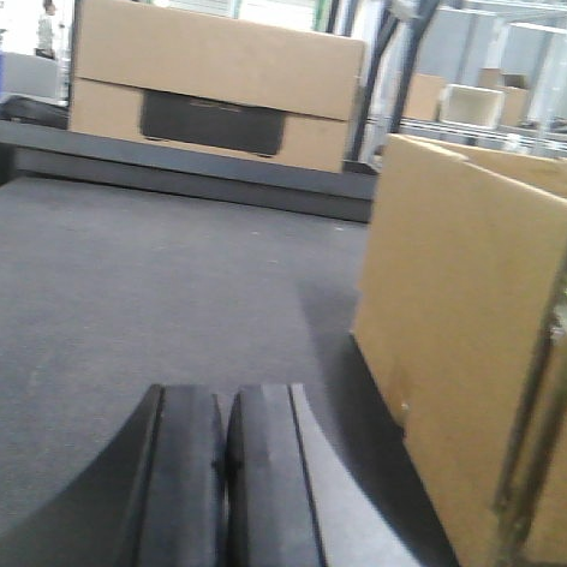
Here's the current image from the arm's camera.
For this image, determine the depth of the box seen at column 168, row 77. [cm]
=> I'd estimate 103.4 cm.
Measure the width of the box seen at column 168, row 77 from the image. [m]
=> It measures about 0.226 m.
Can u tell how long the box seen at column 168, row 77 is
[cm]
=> Around 48.5 cm, longest side.
